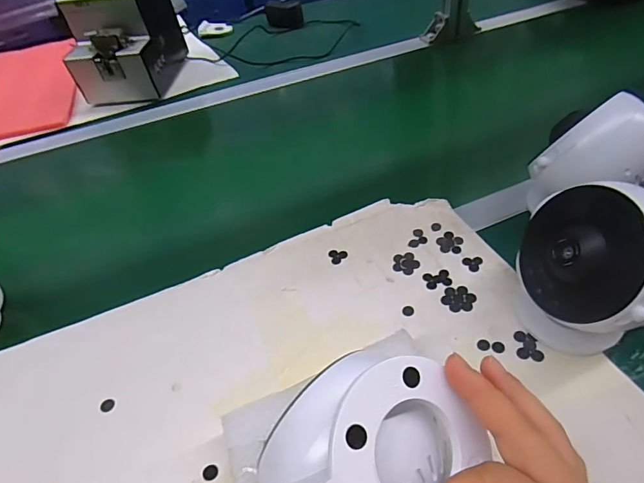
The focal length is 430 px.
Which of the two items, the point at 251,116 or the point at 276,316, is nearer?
the point at 276,316

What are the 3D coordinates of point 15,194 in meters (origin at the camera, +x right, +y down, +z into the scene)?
(-0.776, -0.117, 1.169)

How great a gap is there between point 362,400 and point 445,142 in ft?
2.885

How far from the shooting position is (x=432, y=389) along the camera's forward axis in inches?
7.99

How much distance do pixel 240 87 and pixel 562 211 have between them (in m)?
0.628

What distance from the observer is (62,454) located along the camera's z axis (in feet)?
1.065

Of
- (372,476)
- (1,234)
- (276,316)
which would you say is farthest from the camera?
(1,234)

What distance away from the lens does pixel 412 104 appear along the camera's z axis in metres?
1.064

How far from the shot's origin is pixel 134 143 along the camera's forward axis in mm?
1227

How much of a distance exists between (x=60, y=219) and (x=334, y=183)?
767mm

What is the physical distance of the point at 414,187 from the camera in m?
1.143

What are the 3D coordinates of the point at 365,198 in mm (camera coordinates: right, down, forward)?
(132, -126, 1261)

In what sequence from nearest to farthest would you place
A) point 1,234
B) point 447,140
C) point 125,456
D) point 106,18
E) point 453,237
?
1. point 125,456
2. point 453,237
3. point 106,18
4. point 447,140
5. point 1,234

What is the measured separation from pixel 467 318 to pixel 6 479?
37.1cm

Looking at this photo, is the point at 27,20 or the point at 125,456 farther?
the point at 27,20

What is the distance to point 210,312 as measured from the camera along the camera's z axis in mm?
402

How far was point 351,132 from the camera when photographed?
1451mm

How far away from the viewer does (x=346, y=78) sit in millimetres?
1369

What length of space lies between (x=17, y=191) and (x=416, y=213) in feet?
3.715

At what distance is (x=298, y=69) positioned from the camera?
30.91 inches

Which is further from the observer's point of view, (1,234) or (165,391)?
(1,234)

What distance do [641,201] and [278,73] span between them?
2.147 ft

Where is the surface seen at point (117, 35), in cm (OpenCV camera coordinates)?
(-30.9, -31.4, 70.1)
